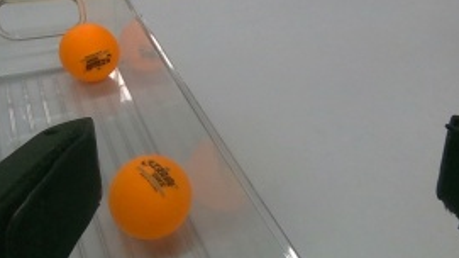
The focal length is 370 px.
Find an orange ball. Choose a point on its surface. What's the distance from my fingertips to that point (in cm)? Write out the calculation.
Where the fingertips would meet: pixel (263, 133), depth ≈ 11.4 cm
Orange ball: pixel (88, 50), depth ≈ 24.3 cm
Ahead = object depth − fingertip depth = 24.3 − 11.4 = 12.9 cm
Right of the fingertips ≈ -10.5 cm
Down from the fingertips ≈ -4.6 cm
Distance = √(ahead² + right² + down²) = √(12.9² + (-10.5)² + (-4.6)²) = 17.3 cm
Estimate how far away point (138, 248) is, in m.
0.186
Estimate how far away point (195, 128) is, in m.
0.254
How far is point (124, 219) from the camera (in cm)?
16.2
